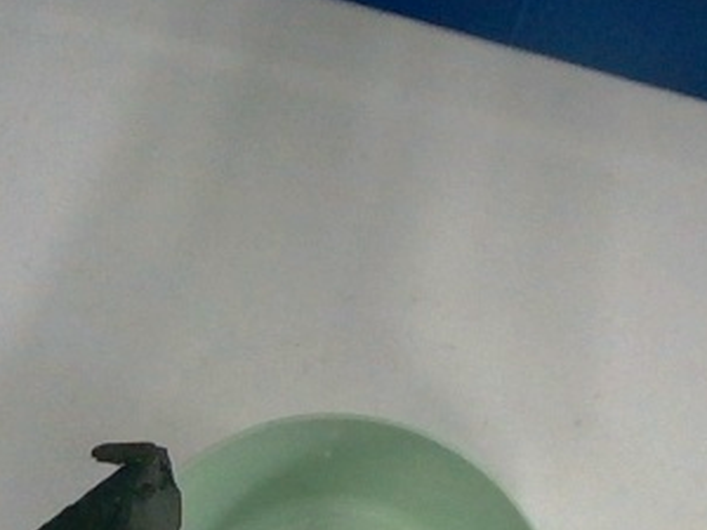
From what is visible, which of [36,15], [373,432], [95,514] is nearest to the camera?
[95,514]

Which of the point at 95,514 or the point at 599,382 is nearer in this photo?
the point at 95,514

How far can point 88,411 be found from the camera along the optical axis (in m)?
0.30

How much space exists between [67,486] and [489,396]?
12.9 centimetres

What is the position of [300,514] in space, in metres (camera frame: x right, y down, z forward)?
(-0.015, 0.075, 0.286)

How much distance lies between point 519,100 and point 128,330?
0.554 ft

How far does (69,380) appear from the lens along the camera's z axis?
0.989 feet

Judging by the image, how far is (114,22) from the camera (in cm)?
36.7

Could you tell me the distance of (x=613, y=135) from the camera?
361 millimetres

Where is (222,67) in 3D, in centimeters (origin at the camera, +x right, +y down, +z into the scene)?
(-4.7, -7.3, 36.2)

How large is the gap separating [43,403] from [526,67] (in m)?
0.21

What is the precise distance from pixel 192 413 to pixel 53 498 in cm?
4.4

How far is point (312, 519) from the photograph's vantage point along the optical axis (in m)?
0.29

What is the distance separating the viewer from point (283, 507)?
0.28 m

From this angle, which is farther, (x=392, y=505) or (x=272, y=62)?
(x=272, y=62)

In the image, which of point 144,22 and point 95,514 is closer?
point 95,514

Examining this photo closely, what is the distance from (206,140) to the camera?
1.135 feet

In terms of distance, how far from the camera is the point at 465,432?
0.986 feet

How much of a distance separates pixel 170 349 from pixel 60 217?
61mm

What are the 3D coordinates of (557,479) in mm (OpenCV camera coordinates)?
(65, 68, 295)

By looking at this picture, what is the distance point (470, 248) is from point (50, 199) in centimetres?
14.1

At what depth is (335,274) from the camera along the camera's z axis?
325 mm

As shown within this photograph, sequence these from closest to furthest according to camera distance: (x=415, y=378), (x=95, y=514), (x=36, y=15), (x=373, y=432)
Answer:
1. (x=95, y=514)
2. (x=373, y=432)
3. (x=415, y=378)
4. (x=36, y=15)
